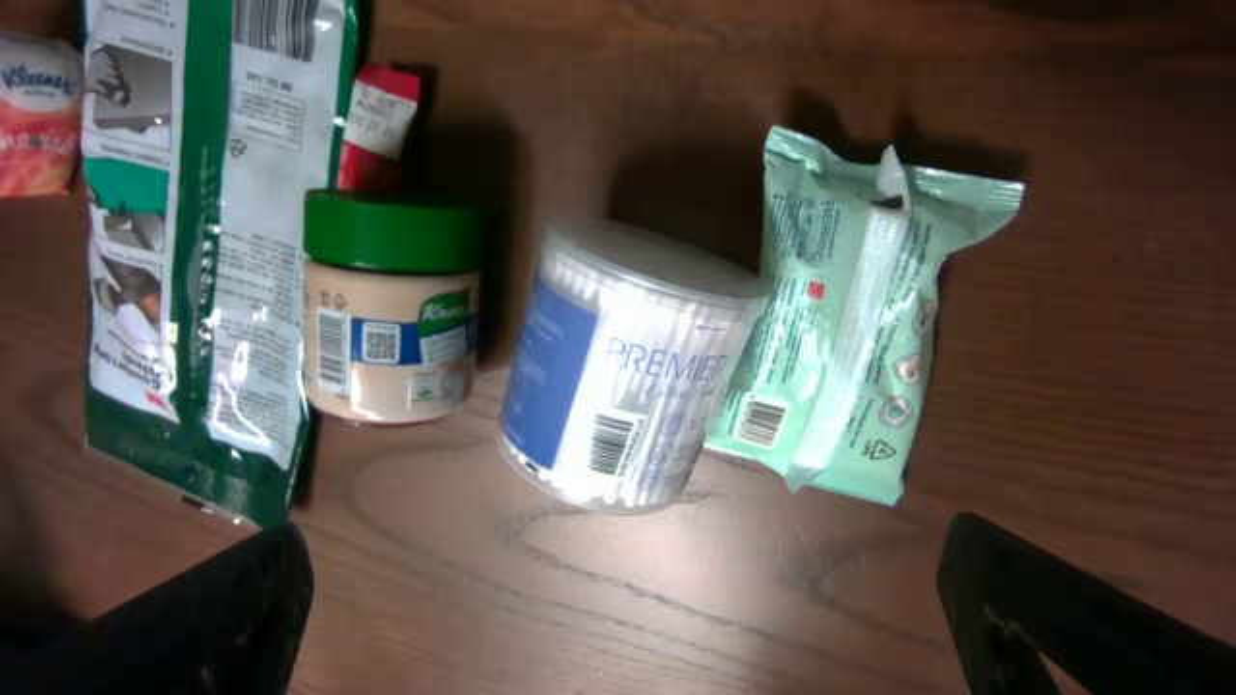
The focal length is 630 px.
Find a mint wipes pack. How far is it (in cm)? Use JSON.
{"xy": [821, 412], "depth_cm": 22.8}
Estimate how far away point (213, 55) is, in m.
0.265
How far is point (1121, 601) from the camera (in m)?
0.067
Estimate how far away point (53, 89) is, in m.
0.283
